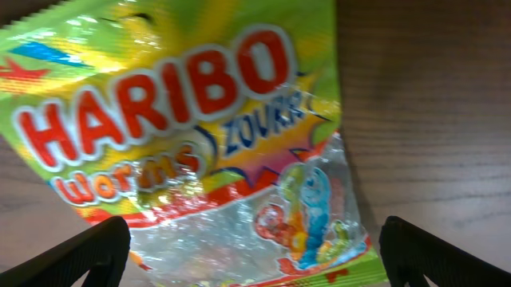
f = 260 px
Operator: How far forward of the tool tip is the gummy bag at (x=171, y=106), along the tool axis?
Robot: 20 mm
Operator: Left of the end effector or right of it, where's the gummy bag?
Robot: Left
Operator: I'd like to know the vertical offset, gripper frame, from my fingers' line to the gummy bag.
Robot: Up 44 mm
